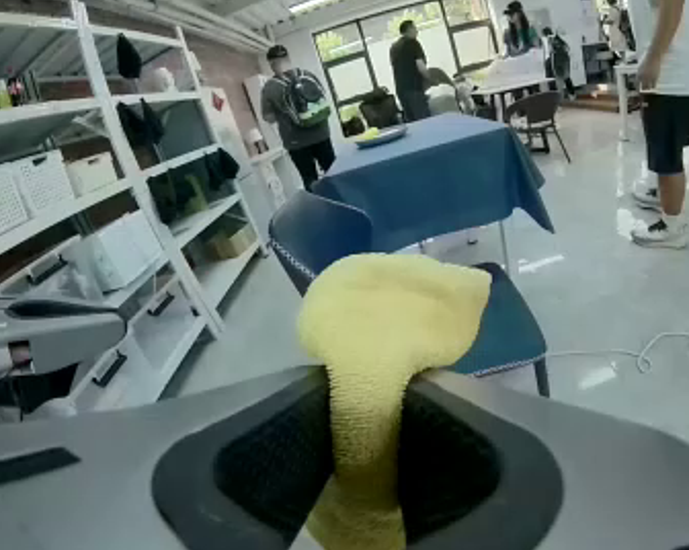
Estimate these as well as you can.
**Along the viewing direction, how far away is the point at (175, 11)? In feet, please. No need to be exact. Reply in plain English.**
That's 7 feet.

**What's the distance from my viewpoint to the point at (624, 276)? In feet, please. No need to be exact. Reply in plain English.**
4 feet from the camera.

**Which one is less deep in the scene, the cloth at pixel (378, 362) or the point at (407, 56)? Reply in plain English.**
The cloth at pixel (378, 362), I think.

